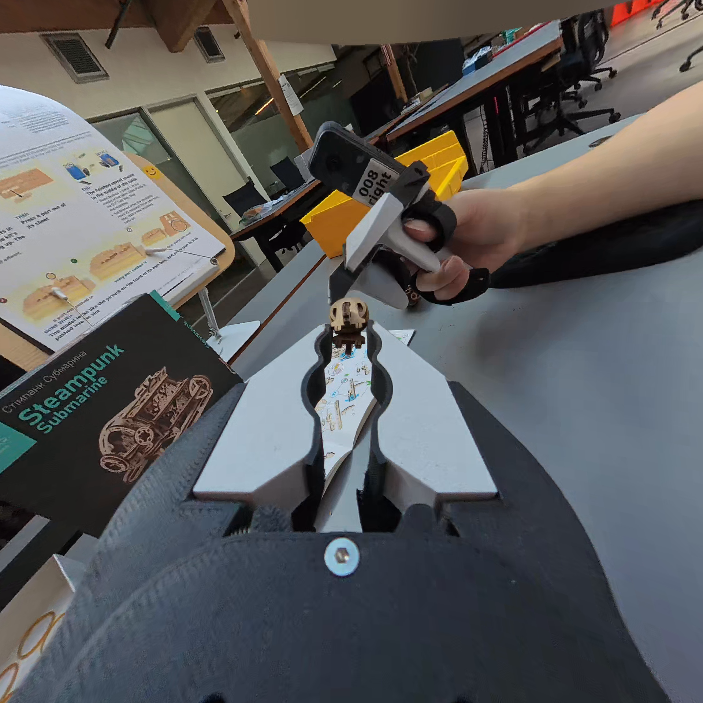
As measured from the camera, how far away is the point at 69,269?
0.388m

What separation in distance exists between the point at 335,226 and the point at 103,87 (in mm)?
4945

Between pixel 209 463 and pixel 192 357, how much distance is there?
0.991 ft

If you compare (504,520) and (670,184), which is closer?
(504,520)

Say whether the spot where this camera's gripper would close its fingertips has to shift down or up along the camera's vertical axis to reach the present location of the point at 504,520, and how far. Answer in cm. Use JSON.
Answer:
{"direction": "down", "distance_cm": 4.8}

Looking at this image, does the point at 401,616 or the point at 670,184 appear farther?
the point at 670,184

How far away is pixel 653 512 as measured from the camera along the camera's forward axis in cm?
14.1

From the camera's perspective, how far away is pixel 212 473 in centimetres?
6.8

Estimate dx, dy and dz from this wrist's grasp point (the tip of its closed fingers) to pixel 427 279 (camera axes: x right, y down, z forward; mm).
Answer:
(65, -47, 99)

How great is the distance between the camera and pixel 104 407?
0.881ft

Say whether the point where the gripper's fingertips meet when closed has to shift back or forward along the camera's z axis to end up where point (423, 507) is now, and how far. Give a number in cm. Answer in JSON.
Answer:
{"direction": "back", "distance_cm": 9.2}

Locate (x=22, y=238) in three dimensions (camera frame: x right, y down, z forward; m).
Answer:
(-0.410, -0.141, 0.368)

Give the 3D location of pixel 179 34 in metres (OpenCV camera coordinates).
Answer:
(-2.261, -4.163, 3.870)

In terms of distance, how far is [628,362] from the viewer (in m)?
0.198

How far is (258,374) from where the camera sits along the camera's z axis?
3.90 inches

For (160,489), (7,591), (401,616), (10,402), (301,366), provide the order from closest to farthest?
1. (401,616)
2. (160,489)
3. (301,366)
4. (10,402)
5. (7,591)

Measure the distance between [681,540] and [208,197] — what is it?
17.984 ft

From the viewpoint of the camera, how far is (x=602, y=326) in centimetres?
22.7

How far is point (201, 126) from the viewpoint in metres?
4.445

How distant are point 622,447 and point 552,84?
3188mm

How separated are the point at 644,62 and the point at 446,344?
16.852 ft

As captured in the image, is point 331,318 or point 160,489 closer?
point 160,489

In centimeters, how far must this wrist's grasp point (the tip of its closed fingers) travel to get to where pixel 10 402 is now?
27.3

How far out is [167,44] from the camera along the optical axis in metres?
4.019

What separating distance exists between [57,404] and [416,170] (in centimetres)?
33.8

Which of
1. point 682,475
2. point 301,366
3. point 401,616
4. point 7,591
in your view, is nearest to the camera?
point 401,616

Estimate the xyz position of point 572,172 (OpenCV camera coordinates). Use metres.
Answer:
(0.188, -0.153, 0.251)
